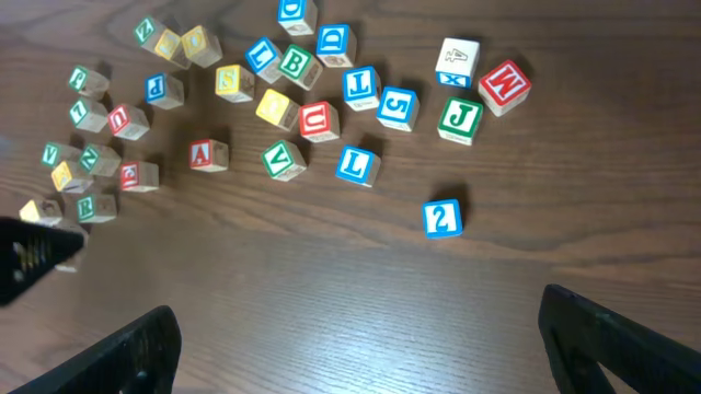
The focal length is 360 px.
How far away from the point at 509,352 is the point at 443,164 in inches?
6.77

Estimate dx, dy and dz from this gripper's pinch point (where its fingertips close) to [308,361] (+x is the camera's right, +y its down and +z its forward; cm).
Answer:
(-3.9, 13.3, 26.2)

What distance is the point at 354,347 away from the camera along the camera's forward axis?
1.124 feet

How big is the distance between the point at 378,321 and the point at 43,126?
561 mm

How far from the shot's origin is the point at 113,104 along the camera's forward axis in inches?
18.79

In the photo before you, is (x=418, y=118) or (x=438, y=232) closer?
(x=438, y=232)

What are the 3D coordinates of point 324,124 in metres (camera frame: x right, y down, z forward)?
(-0.021, -0.068, 0.338)

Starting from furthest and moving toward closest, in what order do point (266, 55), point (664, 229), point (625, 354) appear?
point (266, 55) → point (664, 229) → point (625, 354)

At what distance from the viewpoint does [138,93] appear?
0.464 metres

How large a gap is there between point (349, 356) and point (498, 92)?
27.5 cm

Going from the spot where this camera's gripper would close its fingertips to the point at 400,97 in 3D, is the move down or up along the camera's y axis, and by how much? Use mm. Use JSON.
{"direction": "up", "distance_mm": 121}

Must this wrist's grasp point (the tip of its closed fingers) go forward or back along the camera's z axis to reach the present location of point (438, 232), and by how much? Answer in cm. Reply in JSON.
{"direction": "forward", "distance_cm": 20.1}

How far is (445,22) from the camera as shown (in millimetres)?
339

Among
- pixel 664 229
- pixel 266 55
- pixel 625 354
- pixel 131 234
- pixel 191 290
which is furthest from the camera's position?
pixel 131 234

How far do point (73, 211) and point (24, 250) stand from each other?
262 millimetres

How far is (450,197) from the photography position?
32.5 centimetres

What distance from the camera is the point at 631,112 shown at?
0.932 feet

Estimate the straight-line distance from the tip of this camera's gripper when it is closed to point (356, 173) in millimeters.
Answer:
236

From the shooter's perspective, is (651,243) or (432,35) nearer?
(651,243)

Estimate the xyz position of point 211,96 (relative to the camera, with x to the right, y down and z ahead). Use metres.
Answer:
(-0.161, -0.118, 0.423)

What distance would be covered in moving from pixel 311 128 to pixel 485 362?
0.262 meters

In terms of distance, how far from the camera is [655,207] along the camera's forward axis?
0.274 meters

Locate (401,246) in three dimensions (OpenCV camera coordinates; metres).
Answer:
(0.051, 0.049, 0.336)

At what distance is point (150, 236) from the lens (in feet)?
1.435

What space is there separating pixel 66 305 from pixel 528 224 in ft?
1.892

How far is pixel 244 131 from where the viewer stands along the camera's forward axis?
404 millimetres

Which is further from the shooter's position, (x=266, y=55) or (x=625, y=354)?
(x=266, y=55)
